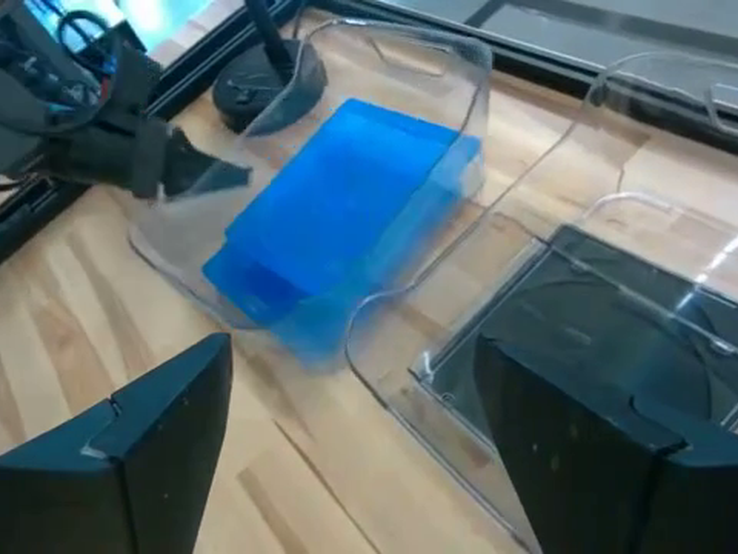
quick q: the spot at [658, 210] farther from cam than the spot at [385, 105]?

No.

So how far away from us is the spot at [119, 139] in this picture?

Around 0.323 meters.

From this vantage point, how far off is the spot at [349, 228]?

Around 0.372 meters.

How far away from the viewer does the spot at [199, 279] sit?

Around 0.442 meters.

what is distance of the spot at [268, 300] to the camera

Around 0.377 meters.

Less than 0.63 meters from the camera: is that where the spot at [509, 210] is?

Yes.

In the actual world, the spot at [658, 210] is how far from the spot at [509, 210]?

Around 0.096 meters.

